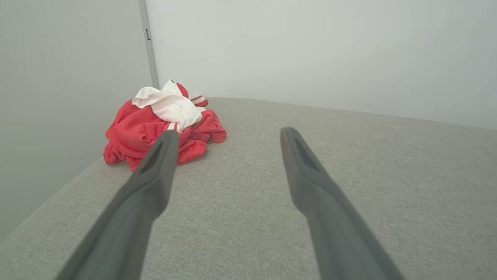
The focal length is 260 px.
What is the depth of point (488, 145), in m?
0.377
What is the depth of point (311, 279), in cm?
21.5
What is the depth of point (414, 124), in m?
0.446
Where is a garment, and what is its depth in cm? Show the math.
Pixel: (139, 125)
Edges: (104, 151), (212, 110)
Apparent size = √((212 − 104)² + (151 − 110)²) = 116 px
Actual size ≈ 16.5 cm
Distance from the camera = focal length × actual size / apparent size = 260 × 16.5 / 116 = 37.0 cm
